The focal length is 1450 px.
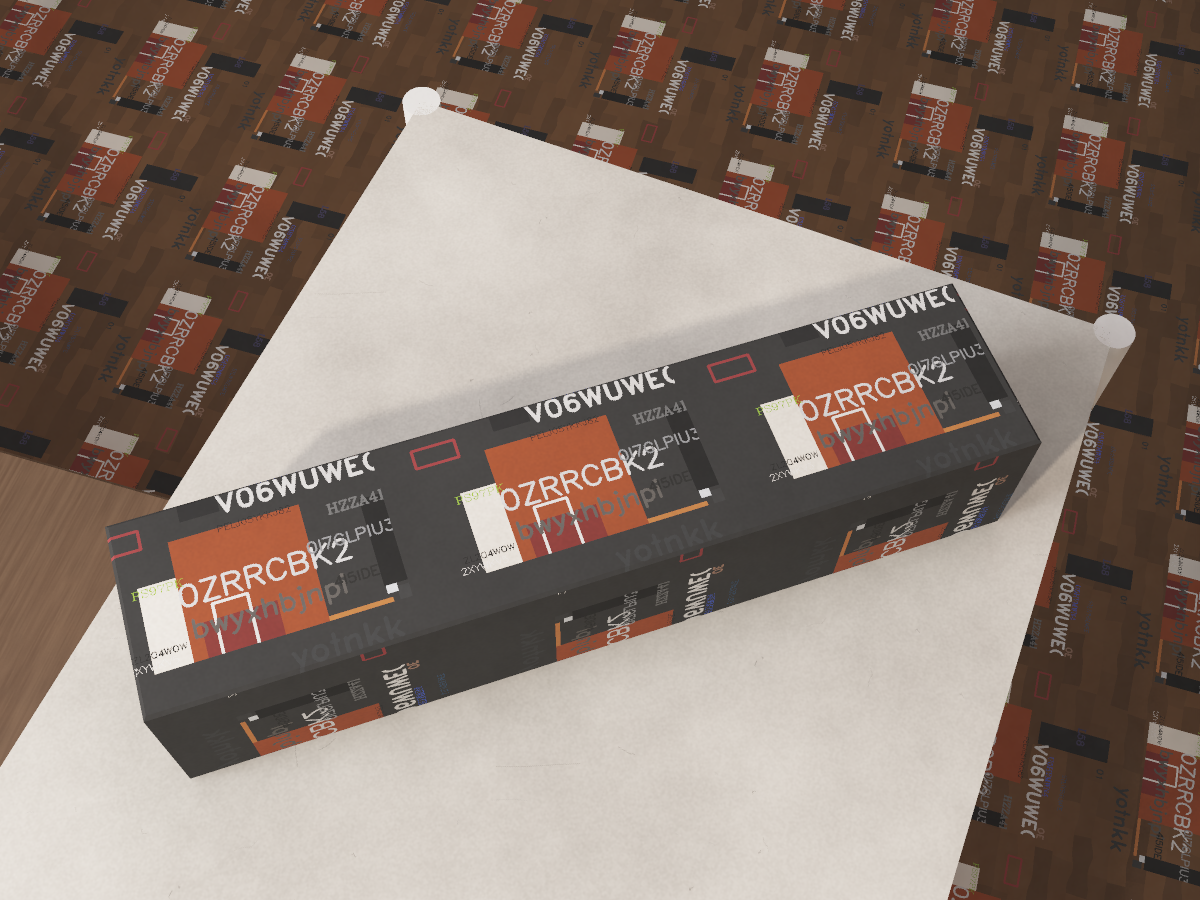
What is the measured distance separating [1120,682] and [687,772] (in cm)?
125.0

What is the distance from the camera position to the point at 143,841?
0.311 metres

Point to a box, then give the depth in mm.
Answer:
(561, 527), 303 mm

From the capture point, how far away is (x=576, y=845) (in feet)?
1.021

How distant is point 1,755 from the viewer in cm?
74.3

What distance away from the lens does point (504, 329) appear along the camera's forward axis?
1.230ft

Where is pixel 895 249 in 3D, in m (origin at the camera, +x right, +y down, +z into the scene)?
(0.348, -0.236, 1.710)

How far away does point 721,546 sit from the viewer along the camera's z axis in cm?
30.5

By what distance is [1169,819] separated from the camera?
1387 mm

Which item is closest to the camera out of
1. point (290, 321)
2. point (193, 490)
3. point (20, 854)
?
point (20, 854)

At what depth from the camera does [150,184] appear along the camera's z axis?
1.746 meters

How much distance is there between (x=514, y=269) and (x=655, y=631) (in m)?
0.108

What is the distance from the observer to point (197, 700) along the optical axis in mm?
284

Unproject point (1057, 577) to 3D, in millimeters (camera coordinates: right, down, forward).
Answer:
(475, 132, 1508)

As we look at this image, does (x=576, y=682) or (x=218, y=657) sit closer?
(x=218, y=657)

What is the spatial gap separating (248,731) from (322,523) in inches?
1.83

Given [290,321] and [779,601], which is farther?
[290,321]

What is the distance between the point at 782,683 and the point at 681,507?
5.3cm
